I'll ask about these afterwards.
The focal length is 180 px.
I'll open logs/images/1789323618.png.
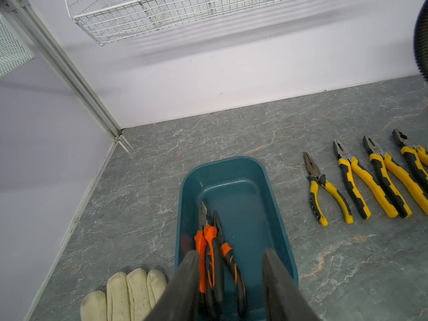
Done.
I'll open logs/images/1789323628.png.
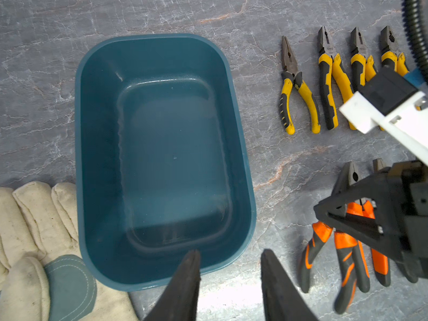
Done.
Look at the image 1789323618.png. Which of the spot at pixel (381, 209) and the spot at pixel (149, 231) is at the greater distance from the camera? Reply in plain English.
Looks like the spot at pixel (149, 231).
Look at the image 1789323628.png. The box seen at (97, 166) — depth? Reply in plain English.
I'd say 20.3 cm.
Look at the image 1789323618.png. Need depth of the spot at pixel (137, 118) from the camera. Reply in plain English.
The spot at pixel (137, 118) sits about 64.8 cm away.
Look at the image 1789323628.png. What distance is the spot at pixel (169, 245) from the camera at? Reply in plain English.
That's 22.8 cm.
